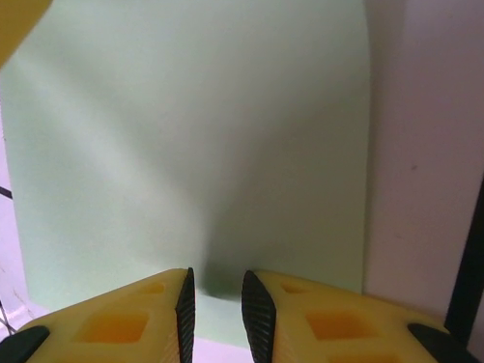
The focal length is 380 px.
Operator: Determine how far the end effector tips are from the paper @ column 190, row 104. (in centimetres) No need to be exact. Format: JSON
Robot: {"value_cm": 5}
